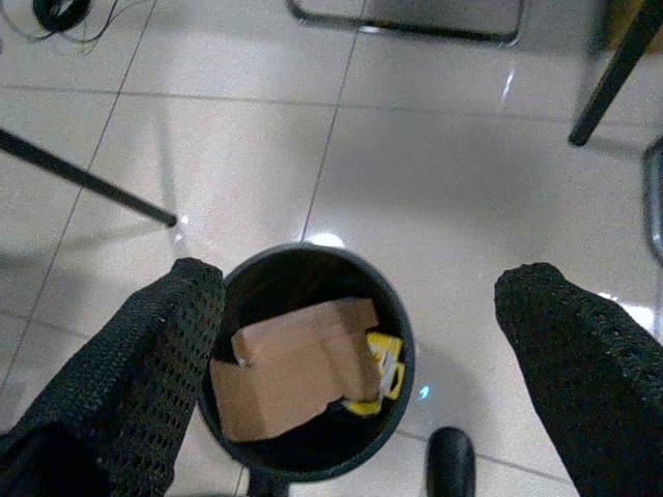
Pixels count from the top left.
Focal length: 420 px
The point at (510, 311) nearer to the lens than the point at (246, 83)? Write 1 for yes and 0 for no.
1
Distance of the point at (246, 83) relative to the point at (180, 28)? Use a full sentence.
The segment joining the point at (180, 28) and the point at (246, 83) has a length of 258 mm.
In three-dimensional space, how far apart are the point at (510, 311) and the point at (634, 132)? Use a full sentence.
distance from the point at (510, 311) to the point at (634, 132) is roughly 758 mm
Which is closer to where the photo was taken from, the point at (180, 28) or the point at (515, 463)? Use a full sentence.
Of the point at (180, 28) and the point at (515, 463), the camera is closer to the point at (515, 463).
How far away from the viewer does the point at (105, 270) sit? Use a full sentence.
The distance between the lens and the point at (105, 270) is 855 mm.
